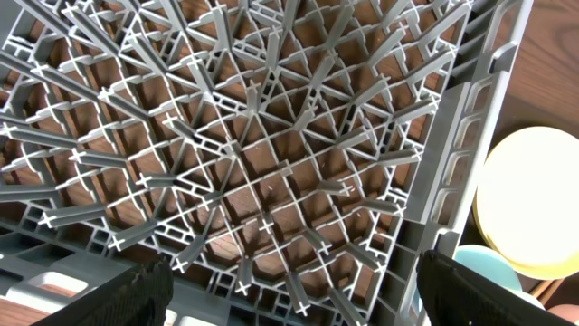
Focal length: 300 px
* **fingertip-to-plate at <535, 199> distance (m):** 0.428
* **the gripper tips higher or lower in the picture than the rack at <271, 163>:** lower
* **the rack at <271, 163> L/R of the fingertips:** left
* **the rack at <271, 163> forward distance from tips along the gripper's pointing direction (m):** 0.233
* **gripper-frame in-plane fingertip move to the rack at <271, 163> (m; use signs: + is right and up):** -0.022, -0.077
